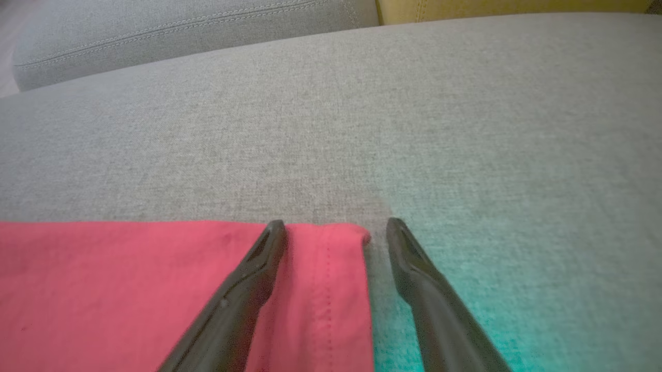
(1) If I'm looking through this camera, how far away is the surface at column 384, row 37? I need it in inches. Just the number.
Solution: 7.0
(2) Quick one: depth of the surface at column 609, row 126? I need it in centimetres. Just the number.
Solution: 11.7
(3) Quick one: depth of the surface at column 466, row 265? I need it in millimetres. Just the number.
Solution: 93
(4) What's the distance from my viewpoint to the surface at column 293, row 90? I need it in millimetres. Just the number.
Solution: 155
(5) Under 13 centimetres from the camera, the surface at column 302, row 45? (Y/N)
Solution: N.
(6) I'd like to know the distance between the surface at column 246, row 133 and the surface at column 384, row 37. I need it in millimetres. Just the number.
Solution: 121
